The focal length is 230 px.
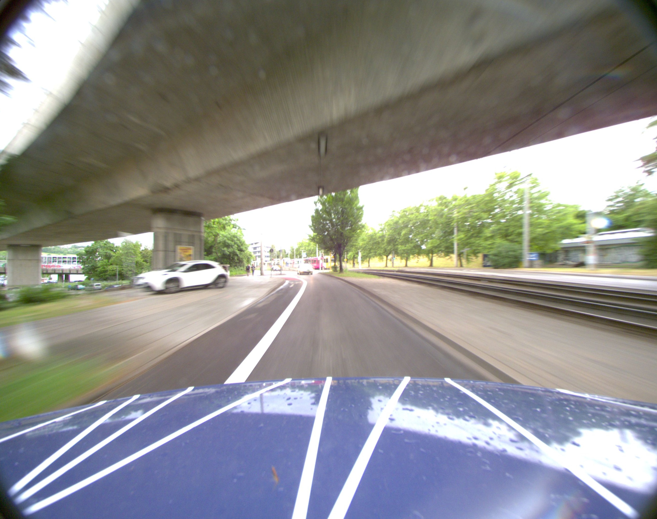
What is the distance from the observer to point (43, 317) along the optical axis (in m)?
7.22

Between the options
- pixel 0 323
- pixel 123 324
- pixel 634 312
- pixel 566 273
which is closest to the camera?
pixel 123 324

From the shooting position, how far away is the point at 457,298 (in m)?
9.19

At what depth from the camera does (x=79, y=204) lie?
19994mm

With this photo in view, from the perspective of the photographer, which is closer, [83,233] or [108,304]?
[108,304]

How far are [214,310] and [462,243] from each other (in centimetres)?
3842

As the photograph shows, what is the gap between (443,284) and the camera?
48.4ft

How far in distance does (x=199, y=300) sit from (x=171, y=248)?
13500 millimetres

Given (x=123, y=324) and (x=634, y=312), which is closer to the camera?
(x=123, y=324)

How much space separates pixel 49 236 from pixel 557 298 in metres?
59.3

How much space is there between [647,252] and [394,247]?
124 ft

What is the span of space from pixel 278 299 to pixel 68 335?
6237 millimetres

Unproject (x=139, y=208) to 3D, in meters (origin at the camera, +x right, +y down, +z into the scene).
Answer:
(-15.48, -4.38, 18.76)

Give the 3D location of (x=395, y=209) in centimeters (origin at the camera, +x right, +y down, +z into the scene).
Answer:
(1837, -1458, 6473)

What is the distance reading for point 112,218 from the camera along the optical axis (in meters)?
22.6

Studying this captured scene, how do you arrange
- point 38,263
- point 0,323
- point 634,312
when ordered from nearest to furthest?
1. point 634,312
2. point 0,323
3. point 38,263

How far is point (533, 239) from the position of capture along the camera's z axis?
3088 centimetres

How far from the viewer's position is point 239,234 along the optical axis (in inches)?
1709

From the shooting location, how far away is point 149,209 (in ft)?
64.0

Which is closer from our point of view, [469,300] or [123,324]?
[123,324]

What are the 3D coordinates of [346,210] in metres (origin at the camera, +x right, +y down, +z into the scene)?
(1.86, -5.63, 25.10)

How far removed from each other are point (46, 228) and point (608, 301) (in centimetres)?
4824

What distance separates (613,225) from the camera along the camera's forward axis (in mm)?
38020
